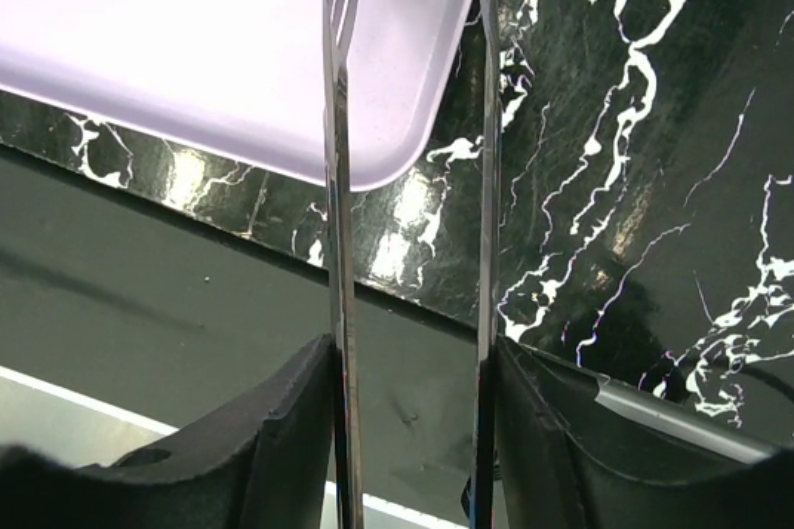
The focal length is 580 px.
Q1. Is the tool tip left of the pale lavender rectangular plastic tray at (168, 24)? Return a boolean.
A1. false

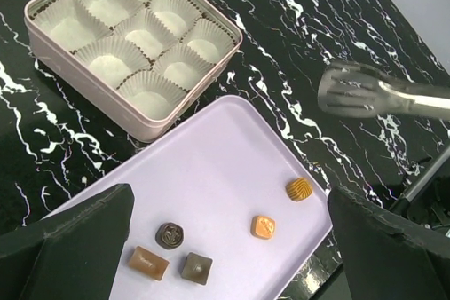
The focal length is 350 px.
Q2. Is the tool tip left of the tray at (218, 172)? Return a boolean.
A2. false

